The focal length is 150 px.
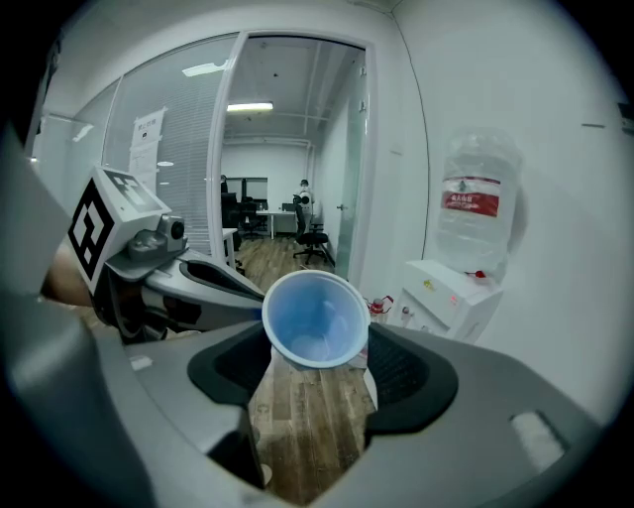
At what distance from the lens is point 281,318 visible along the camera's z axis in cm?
10.0

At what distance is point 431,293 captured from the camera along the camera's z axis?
0.39m

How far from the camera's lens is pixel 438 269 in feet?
1.42

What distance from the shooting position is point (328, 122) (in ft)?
9.31

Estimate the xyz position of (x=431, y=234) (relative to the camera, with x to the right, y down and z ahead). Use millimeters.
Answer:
(573, -85, 665)

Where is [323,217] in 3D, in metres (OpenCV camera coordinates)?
(0.073, -0.735, 3.233)

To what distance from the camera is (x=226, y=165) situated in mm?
3742

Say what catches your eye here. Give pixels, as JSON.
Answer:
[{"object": "glass door", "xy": [352, 190]}]

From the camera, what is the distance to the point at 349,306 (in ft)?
0.33

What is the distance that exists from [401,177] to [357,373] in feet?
4.35

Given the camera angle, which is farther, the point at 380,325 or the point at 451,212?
the point at 451,212

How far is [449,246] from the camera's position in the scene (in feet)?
1.28

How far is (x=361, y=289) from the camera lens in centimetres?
108.1

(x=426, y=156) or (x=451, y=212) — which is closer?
(x=451, y=212)

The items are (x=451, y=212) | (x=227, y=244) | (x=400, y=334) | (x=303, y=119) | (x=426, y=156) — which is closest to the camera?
(x=400, y=334)

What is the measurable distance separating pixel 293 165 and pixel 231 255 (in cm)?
364.0

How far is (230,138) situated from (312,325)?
5.28m

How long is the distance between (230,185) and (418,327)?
5.21m
